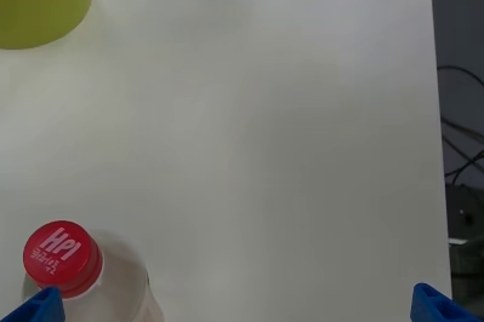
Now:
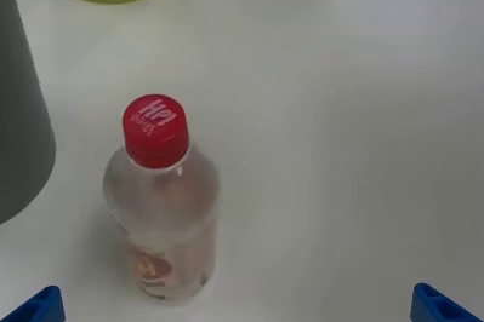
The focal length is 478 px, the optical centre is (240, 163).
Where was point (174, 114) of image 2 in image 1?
[78, 243]
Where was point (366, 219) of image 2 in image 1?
[314, 251]
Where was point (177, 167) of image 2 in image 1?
[96, 284]
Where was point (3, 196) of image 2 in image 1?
out of view
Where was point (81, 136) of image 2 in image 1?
[10, 203]
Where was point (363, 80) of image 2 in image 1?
[297, 100]
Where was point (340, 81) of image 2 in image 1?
[274, 105]
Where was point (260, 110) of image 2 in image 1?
[195, 148]
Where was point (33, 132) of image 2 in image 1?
out of view
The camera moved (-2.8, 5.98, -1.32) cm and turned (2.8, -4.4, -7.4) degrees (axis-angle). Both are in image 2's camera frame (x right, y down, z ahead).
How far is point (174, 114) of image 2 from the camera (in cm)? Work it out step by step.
Same point in image 1: (78, 243)
Lens distortion: small
Without the rotation = (78, 243) rotated by (-2.8, 4.4, 7.4) degrees = (107, 246)
Parallax in y = 246 − 114 = 132 px
Pixels from centre = 246 − 163 = 83 px
Depth = (focal length × move down − pixels from centre × move ahead) ÷ parallax = (478 × 5.98 − 83 × (-1.32)) ÷ 132 = (2858.44 − (-109.56)) ÷ 132 = 2968 ÷ 132 = 22.5 cm
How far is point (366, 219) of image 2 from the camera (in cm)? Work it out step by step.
Same point in image 1: (314, 251)
Lens distortion: small
Without the rotation = (314, 251) rotated by (-2.8, 4.4, 7.4) degrees = (339, 288)
Parallax in y = 288 − 219 = 69 px
Pixels from centre = 288 − 163 = 125 px
Depth = (focal length × move down − pixels from centre × move ahead) ÷ parallax = (478 × 5.98 − 125 × (-1.32)) ÷ 69 = (2858.44 − (-165)) ÷ 69 = 3023.44 ÷ 69 = 43.8 cm
